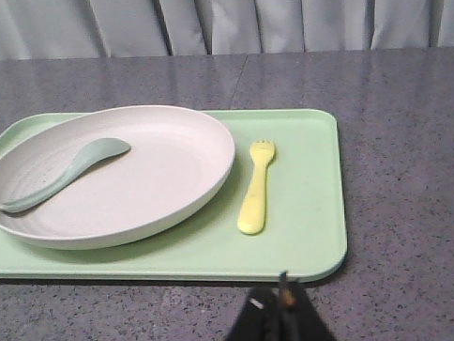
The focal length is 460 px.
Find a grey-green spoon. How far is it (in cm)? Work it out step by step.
Location: (66, 173)
Edges: (2, 211), (120, 140)
Span in pixels = sqrt((120 - 2)**2 + (211 - 140)**2) = 138 px
Actual span ~ 13.5 cm
Distance from the camera = focal length * actual span / span in pixels = 460 * 13.5 / 138 = 45.0 cm
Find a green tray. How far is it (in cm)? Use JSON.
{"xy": [299, 235], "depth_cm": 37.2}
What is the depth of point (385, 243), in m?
0.36
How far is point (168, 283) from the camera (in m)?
0.34
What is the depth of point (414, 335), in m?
0.29
